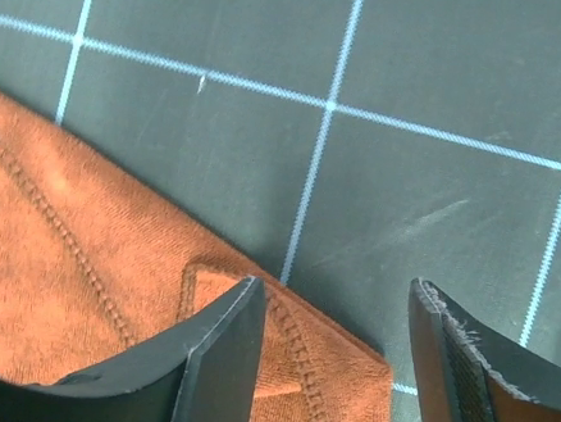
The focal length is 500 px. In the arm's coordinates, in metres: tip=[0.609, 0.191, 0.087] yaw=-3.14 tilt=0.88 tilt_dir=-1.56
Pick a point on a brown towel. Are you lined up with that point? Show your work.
Brown towel: at (64, 262)
Going straight down, the gripper lands at: (338, 273)
Error right in the image ≈ -0.116 m
Error up in the image ≈ 0.003 m
Image right, in the arm's axes = (cos(yaw), sin(yaw)) = (cos(-3.14), sin(-3.14)) = (-1.000, -0.002)
Image up, in the arm's axes = (-sin(yaw), cos(yaw)) = (0.002, -1.000)
Move = error right · image right + error up · image up = -0.116 · (-1.000, -0.002) + 0.003 · (0.002, -1.000) = (0.116, -0.003) m
New position = tip + move = (0.609, 0.191) + (0.116, -0.003) = (0.725, 0.188) m
Length of the move = √(0.116² + (-0.003)²) = 0.116 m
Lined up (within 0.02 m)? 0.116 ≥ 0.02, so no
